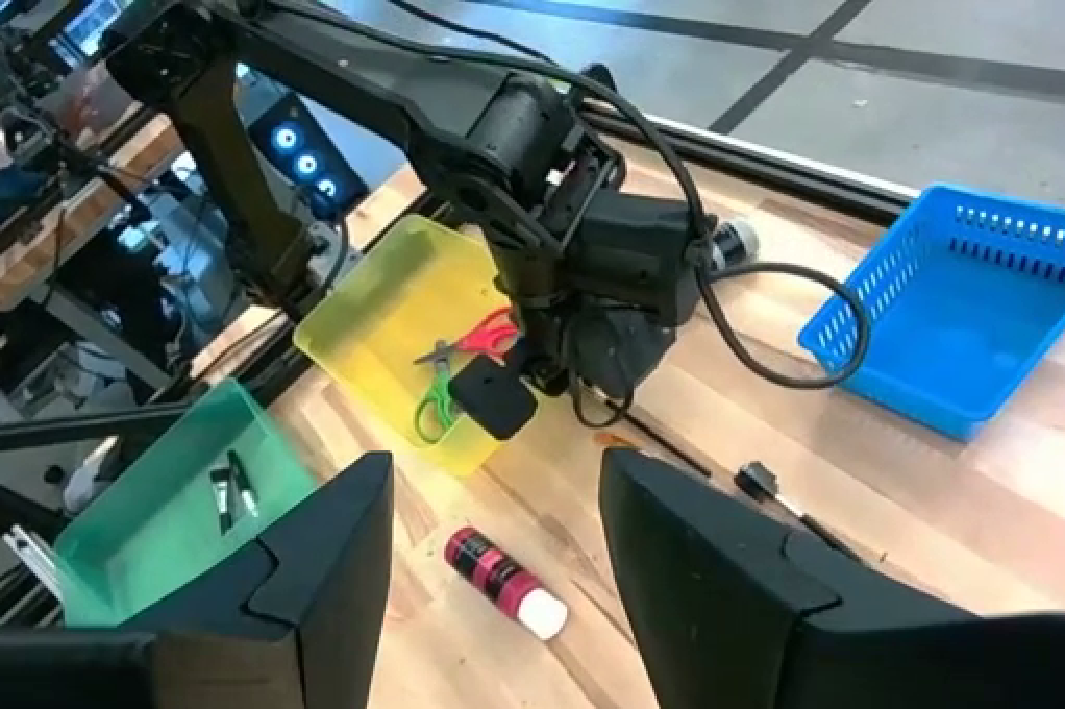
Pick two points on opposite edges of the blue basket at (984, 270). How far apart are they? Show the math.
Real size ≈ 15.5 cm
Opposite edges: (876, 400), (1039, 205)
Apparent size = √((1039 - 876)² + (400 - 205)²) = 254 px
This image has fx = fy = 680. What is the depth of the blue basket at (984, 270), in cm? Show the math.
Depth = focal length × real size / apparent size = 680 × 15.5 / 254 = 41.5 cm
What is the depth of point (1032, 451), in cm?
39.1
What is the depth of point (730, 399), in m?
0.502
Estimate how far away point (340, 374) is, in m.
0.725
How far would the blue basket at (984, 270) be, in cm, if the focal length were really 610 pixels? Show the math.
Depth = focal length × real size / apparent size = 610 × 15.5 / 254 = 37.2 cm
